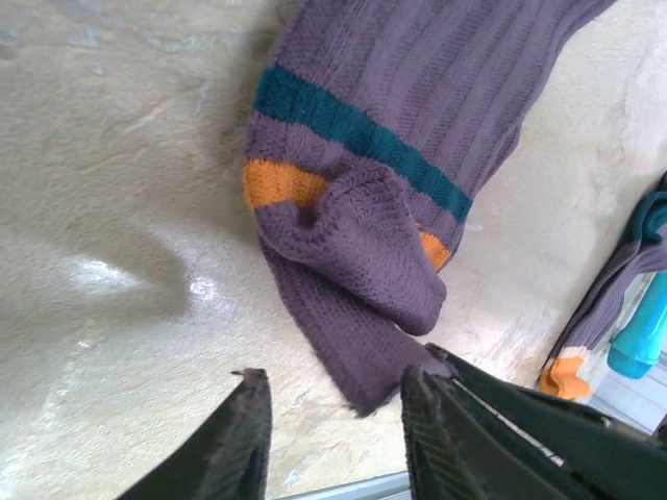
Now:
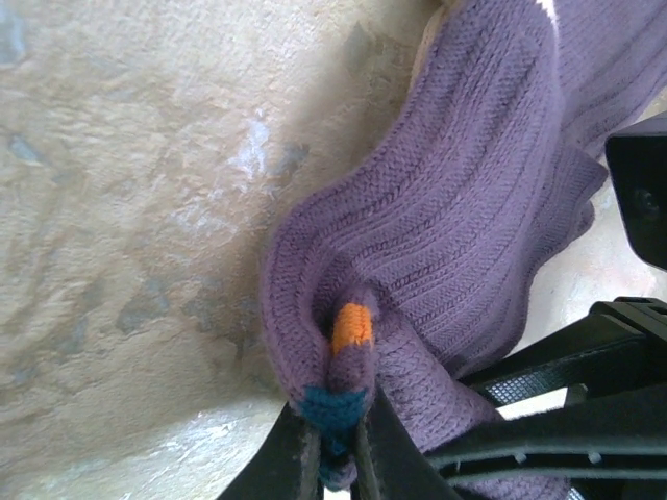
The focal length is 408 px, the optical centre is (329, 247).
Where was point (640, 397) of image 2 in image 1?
on the gripper
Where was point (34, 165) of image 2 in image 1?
out of view
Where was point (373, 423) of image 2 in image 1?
on the gripper
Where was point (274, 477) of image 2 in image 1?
on the gripper
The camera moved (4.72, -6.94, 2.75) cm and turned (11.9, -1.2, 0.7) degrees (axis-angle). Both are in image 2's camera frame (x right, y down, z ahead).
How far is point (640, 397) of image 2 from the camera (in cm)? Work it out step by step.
In image 1: it moves with the camera, so can't triangulate
Depth ≈ 9.3 cm
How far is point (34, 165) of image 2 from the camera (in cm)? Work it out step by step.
In image 1: out of view, so can't triangulate
Depth ≈ 5.9 cm
